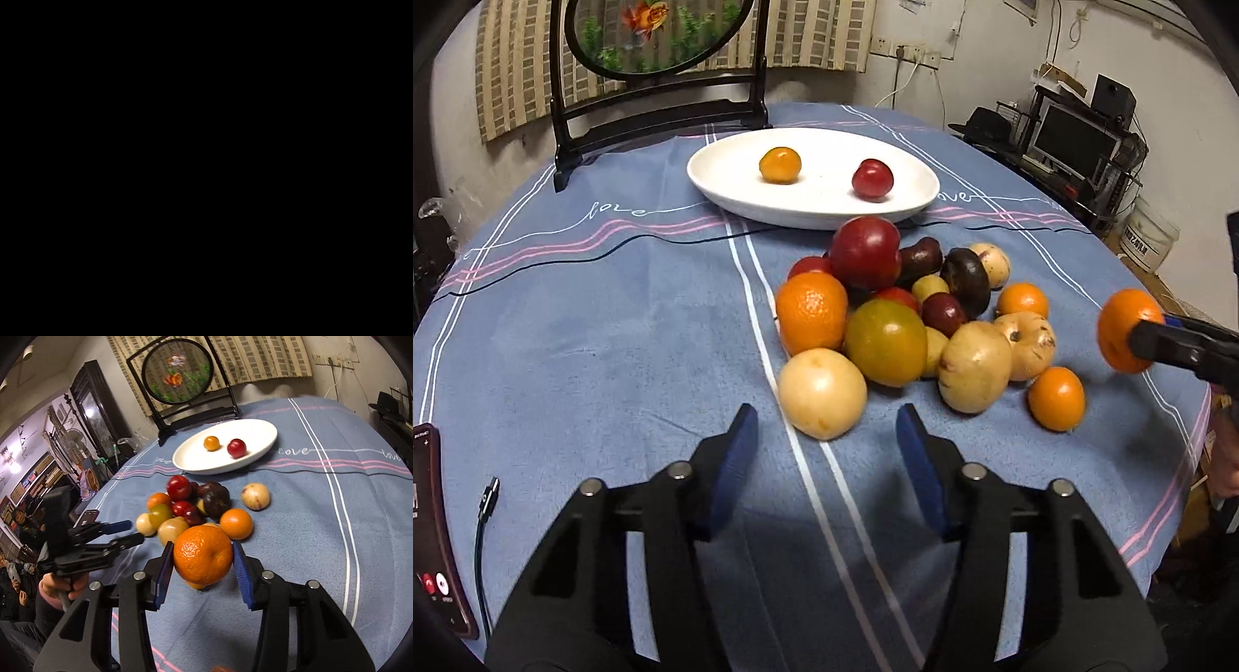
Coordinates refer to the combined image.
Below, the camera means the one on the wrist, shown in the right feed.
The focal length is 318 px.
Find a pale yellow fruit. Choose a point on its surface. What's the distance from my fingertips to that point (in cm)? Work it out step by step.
Where the fingertips would meet: at (825, 411), depth ≈ 13.1 cm
Pale yellow fruit: at (822, 392), depth ≈ 12.3 cm
Forward = object depth - fingertip depth = 12.3 - 13.1 = -0.8 cm
Right of the fingertips ≈ -0.1 cm
Down from the fingertips ≈ -0.9 cm
Distance = sqrt(forward^2 + right^2 + down^2) = sqrt((-0.8)^2 + (-0.1)^2 + (-0.9)^2) = 1.2 cm
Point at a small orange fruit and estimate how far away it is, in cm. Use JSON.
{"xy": [779, 164], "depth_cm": 27.6}
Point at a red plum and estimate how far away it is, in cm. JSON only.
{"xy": [872, 178], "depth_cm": 26.5}
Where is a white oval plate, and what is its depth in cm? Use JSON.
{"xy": [723, 171], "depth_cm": 29.2}
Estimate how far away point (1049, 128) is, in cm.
102.4
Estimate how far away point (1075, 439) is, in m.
0.14
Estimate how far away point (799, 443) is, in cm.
13.2
